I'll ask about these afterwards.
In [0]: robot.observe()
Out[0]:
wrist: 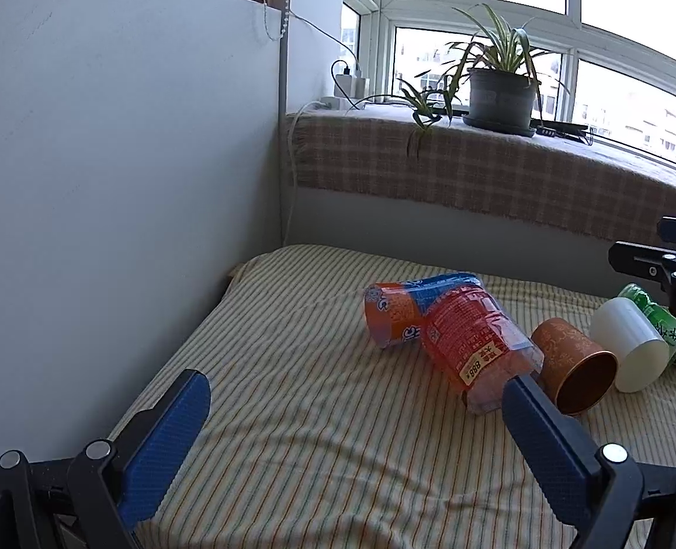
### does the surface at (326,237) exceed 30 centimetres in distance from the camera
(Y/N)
Y

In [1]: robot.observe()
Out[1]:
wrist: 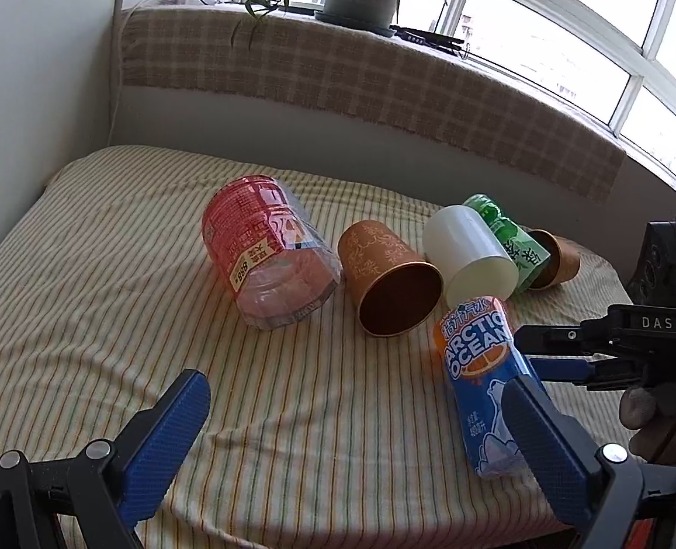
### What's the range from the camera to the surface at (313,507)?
The range from the camera to the surface at (313,507) is 17.1 centimetres.

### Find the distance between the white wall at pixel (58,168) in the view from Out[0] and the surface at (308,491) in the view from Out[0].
The distance of the white wall at pixel (58,168) in the view from Out[0] from the surface at (308,491) in the view from Out[0] is about 32.1 centimetres.

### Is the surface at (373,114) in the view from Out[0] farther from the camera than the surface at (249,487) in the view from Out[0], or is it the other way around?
As for the surface at (373,114) in the view from Out[0] and the surface at (249,487) in the view from Out[0], the farther away is the surface at (373,114) in the view from Out[0].

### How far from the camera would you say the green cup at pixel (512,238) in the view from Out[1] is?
From where the picture was taken, the green cup at pixel (512,238) in the view from Out[1] is about 35.4 centimetres away.

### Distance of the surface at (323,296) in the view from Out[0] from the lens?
The surface at (323,296) in the view from Out[0] sits 43.2 centimetres from the camera.

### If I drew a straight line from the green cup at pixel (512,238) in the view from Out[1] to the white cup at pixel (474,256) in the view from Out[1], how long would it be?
The distance of the green cup at pixel (512,238) in the view from Out[1] from the white cup at pixel (474,256) in the view from Out[1] is about 10.2 centimetres.

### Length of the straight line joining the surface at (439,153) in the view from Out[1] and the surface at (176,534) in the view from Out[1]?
The 3D distance between the surface at (439,153) in the view from Out[1] and the surface at (176,534) in the view from Out[1] comes to 57.1 centimetres.

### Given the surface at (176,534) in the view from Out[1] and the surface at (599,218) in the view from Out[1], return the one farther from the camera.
Seen from the camera, of the surface at (176,534) in the view from Out[1] and the surface at (599,218) in the view from Out[1] the further one is the surface at (599,218) in the view from Out[1].

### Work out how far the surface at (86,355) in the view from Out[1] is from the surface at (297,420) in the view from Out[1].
Measured in 3D, the distance from the surface at (86,355) in the view from Out[1] to the surface at (297,420) in the view from Out[1] is 15.0 centimetres.

